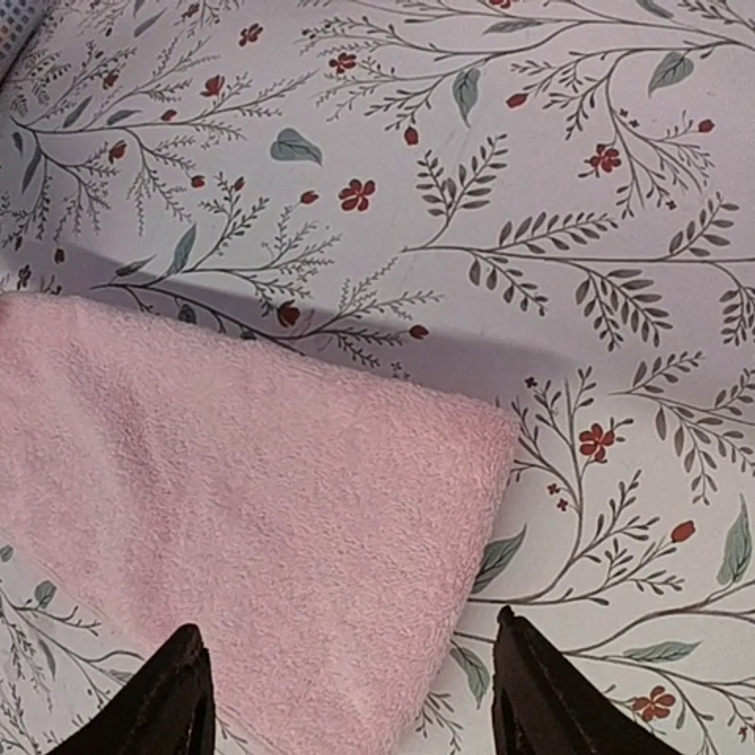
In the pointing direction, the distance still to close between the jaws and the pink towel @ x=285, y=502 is 0.095 metres.
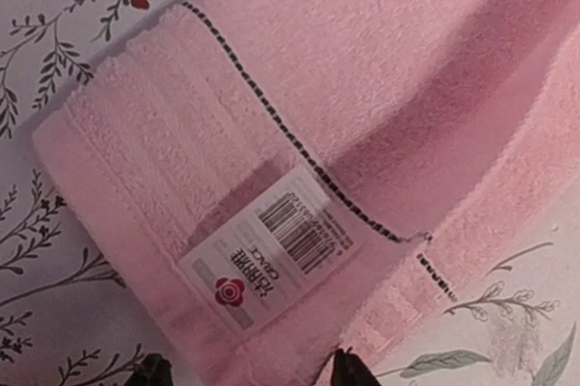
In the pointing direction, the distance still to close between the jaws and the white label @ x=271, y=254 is 0.056 metres.
